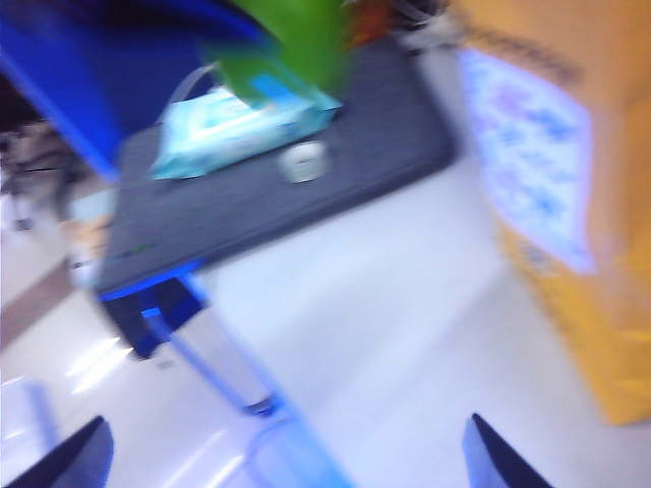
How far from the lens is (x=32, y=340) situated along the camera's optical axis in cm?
190.3

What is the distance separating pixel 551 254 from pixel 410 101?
329 millimetres

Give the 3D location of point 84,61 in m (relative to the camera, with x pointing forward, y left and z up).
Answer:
(0.627, 0.333, 0.245)

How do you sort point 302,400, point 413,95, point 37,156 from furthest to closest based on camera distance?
1. point 37,156
2. point 413,95
3. point 302,400

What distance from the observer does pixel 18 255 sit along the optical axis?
2397 mm

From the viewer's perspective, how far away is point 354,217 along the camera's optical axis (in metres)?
0.461

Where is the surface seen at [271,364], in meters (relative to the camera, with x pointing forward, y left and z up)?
(0.384, 0.050, -0.101)

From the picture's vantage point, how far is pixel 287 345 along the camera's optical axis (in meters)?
0.390

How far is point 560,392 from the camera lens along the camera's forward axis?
0.287 metres

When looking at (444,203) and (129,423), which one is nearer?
(444,203)

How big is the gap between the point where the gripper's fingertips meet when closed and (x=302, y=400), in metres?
0.269

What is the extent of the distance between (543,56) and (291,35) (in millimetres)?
109

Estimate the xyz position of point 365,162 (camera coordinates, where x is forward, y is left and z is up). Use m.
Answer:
(0.472, -0.035, 0.082)

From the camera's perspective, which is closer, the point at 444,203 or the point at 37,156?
the point at 444,203

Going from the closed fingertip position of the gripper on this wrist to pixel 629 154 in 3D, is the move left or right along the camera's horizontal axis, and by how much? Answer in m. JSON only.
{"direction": "right", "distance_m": 0.100}

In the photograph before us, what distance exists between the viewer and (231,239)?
47.0 centimetres

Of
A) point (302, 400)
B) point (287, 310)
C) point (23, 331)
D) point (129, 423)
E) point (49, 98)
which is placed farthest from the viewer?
point (23, 331)

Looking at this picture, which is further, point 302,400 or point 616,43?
point 302,400

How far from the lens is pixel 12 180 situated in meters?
2.360

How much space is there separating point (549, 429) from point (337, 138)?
13.90 inches

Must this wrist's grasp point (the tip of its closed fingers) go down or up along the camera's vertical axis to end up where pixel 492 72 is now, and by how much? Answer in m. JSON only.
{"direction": "up", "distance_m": 0.107}

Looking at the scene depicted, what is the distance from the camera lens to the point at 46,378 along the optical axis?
5.637 feet

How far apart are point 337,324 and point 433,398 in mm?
102

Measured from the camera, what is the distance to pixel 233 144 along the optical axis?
0.535 m

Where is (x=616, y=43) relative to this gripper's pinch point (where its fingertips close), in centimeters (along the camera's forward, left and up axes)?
(2.7, -8.5, 9.0)

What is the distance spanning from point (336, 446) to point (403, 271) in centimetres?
14.9

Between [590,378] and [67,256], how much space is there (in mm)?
2403
